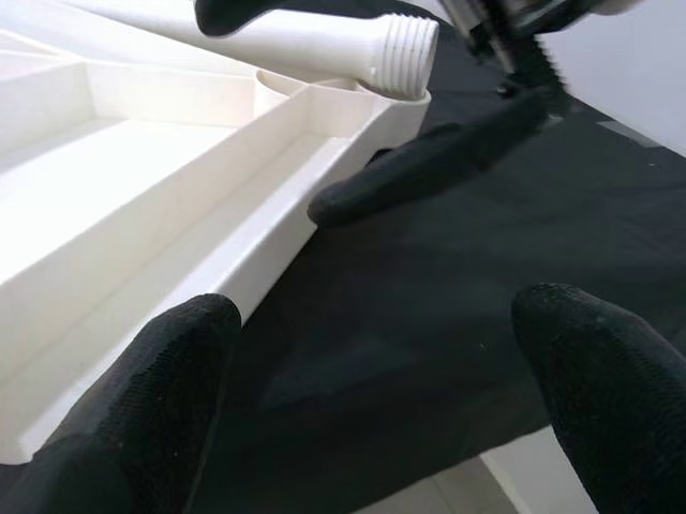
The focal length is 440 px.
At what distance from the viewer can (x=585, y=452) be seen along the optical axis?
2.86 inches

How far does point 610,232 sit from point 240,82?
0.885ft

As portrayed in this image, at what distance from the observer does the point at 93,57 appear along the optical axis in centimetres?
33.2

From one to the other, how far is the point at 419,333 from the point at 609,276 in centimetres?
13.9

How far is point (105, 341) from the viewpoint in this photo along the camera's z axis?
148mm

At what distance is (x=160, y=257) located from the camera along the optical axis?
0.195 metres

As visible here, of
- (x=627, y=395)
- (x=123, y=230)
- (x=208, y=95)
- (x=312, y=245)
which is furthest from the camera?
(x=208, y=95)

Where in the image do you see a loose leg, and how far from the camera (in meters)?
[312,42], 0.299 meters

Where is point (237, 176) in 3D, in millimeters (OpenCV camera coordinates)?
(-59, -45, 241)

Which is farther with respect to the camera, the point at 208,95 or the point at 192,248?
the point at 208,95

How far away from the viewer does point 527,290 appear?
0.321 ft

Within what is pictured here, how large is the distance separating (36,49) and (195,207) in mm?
192

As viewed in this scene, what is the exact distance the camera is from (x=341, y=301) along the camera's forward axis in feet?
0.679

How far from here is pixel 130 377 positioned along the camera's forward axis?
66 millimetres

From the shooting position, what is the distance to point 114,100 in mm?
279

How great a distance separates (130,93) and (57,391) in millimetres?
215

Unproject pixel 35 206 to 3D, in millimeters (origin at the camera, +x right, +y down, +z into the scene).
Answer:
(-149, -25, 209)

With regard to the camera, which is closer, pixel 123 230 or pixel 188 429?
pixel 188 429
